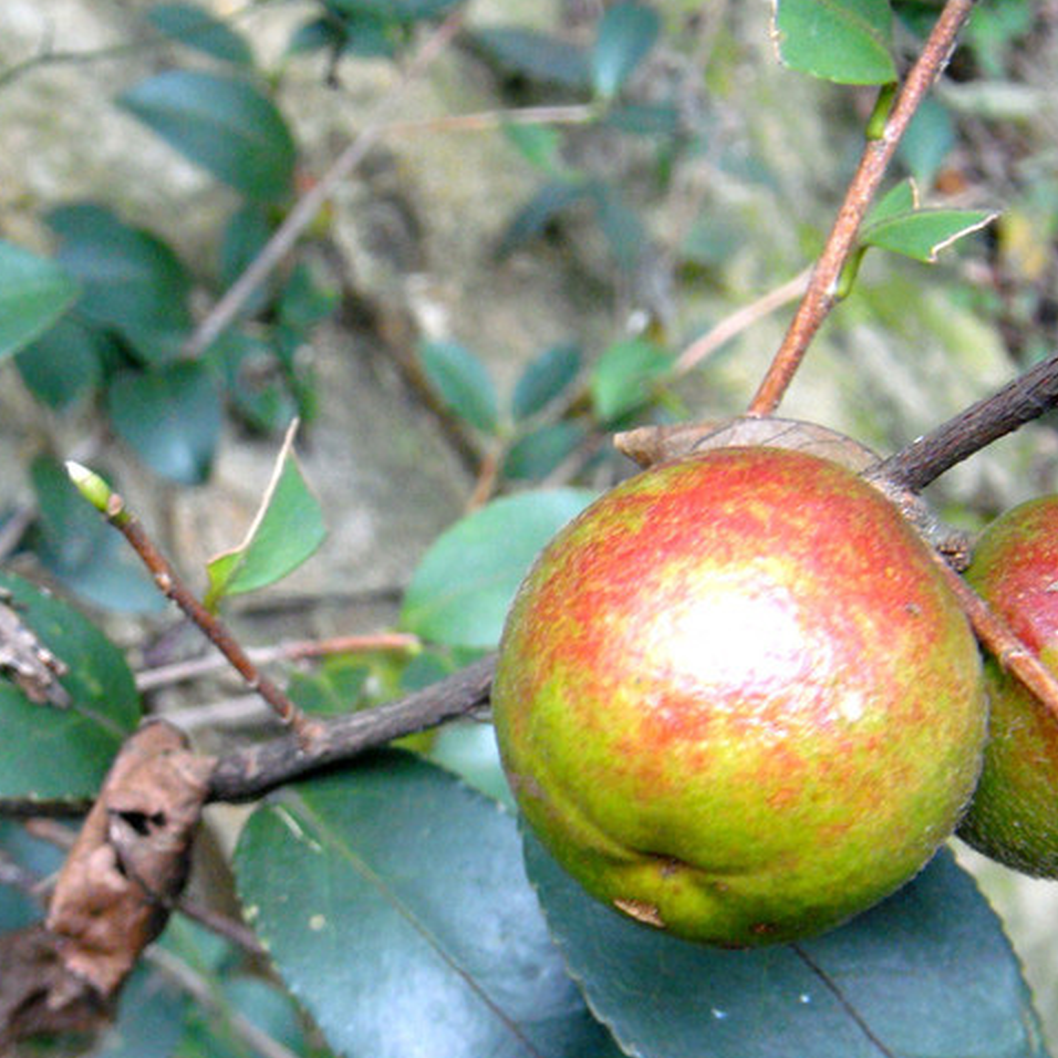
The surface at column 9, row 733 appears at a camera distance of 183mm.
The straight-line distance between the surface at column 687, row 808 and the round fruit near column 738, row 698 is 9mm.
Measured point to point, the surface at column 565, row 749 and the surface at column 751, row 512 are 23mm apart.
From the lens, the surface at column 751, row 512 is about 118mm away.
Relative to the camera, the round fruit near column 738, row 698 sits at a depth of 112mm.
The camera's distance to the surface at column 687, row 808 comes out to 114mm.
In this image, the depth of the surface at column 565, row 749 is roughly 117mm.
